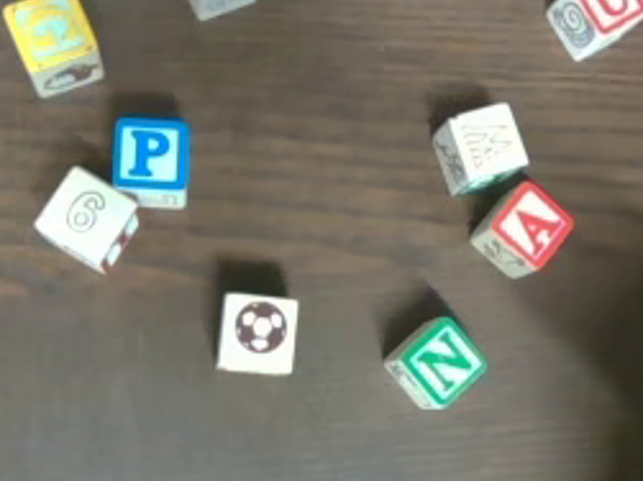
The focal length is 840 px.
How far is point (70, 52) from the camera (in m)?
0.341
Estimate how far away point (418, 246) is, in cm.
38.9
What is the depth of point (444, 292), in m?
0.389
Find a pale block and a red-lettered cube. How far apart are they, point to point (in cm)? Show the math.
Pale block: at (260, 318), depth ≈ 34.0 cm
Red-lettered cube: at (523, 231), depth ≈ 36.7 cm
Offset across the image ≈ 11.9 cm
Depth offset = 36.7 − 34.0 = 2.7 cm
Straight-line distance = √(offset across the image² + depth offset²) = √(11.9² + 2.7²) = 12.2 cm
